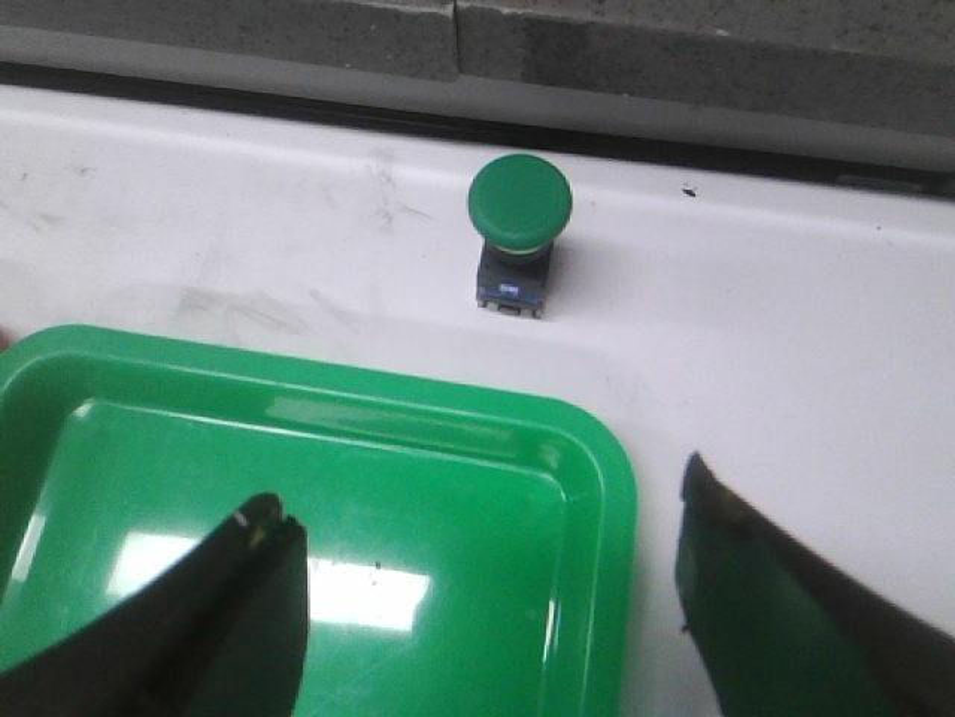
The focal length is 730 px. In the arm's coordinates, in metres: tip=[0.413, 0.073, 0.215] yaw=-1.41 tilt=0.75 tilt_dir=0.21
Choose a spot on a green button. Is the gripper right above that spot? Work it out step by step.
Green button: at (518, 197)
Where the gripper would land: (512, 602)
Error right in the picture ≈ 0.008 m
Error up in the picture ≈ 0.132 m
Picture right, in the arm's axes = (cos(yaw), sin(yaw)) = (cos(-1.41), sin(-1.41)) = (0.160, -0.987)
Picture up, in the arm's axes = (-sin(yaw), cos(yaw)) = (0.987, 0.160)
Move = error right * picture right + error up * picture up = 0.008 * (0.160, -0.987) + 0.132 * (0.987, 0.160) = (0.132, 0.013) m
Target = tip + move = (0.413, 0.073) + (0.132, 0.013) = (0.545, 0.086) m
Length of the move = sqrt(0.132^2 + 0.013^2) = 0.133 m
Lined up (within 0.02 m)? 0.133 >= 0.02, so no
